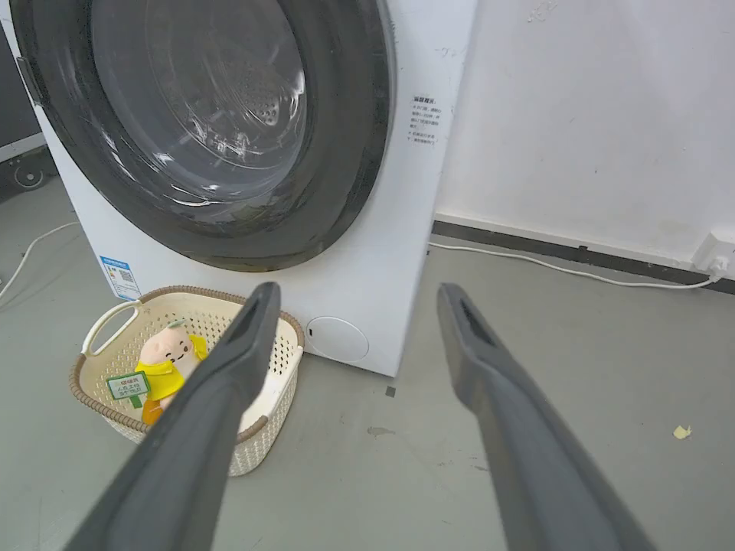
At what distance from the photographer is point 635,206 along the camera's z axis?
0.905 m

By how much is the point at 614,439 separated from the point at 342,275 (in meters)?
0.545

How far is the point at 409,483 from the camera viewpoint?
566 mm

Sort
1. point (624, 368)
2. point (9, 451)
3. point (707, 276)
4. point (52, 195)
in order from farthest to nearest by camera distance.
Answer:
point (52, 195)
point (707, 276)
point (624, 368)
point (9, 451)

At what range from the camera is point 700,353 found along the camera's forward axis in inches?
31.99

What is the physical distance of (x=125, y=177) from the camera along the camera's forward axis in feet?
1.650

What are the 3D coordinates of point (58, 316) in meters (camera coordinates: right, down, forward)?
(-0.660, 0.088, 0.749)

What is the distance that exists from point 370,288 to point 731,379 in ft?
2.607

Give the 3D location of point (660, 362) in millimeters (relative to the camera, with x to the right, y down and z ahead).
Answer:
(603, 179, 787)

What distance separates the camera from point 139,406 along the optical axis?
518 mm

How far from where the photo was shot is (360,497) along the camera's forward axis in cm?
54.4

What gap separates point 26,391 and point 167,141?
20.31 inches

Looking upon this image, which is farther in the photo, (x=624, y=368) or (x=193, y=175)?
(x=624, y=368)

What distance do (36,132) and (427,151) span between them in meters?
1.322

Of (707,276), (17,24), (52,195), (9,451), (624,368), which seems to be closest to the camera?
(17,24)

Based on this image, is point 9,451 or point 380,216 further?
point 9,451

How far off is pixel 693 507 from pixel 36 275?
4.494ft

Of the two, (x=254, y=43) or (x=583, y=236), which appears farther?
(x=583, y=236)

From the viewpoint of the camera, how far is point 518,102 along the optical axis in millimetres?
829

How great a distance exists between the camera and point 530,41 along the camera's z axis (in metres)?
0.756

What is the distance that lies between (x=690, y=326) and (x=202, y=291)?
105.7 cm

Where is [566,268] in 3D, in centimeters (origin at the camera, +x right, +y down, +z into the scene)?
(51.6, -1.8, 99.9)

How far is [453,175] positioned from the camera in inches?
37.86
